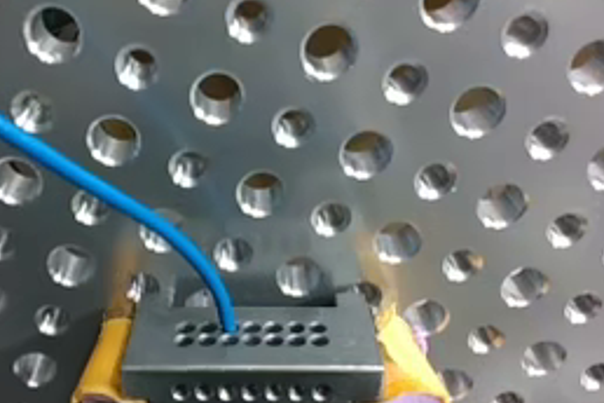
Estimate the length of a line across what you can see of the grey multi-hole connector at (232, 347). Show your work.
Physical size ≈ 4.1 cm
Edge pixels: (129, 347), (378, 347)
Size in the image = 378 - 129 = 249 px
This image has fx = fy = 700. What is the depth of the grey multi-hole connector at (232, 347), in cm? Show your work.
Distance = focal length * physical size / size in the image = 700 * 4.1 / 249 = 11.5 cm
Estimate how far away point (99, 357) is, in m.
0.123
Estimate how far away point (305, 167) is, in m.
0.128
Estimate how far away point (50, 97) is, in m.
0.120
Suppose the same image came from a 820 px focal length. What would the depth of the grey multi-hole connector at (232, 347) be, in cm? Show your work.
Distance = focal length * physical size / size in the image = 820 * 4.1 / 249 = 13.5 cm
